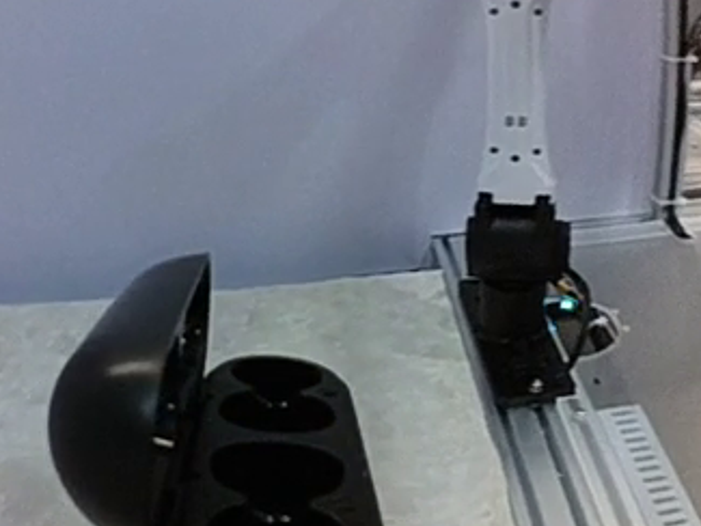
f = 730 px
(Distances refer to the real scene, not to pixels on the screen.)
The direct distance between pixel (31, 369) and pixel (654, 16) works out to 76.6 cm.
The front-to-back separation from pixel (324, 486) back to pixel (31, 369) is 58.9 cm.
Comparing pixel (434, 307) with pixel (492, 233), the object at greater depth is pixel (434, 307).
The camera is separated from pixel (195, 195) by 82.0 cm.
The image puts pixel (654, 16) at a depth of 74.5 cm.
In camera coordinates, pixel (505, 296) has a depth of 62.9 cm.
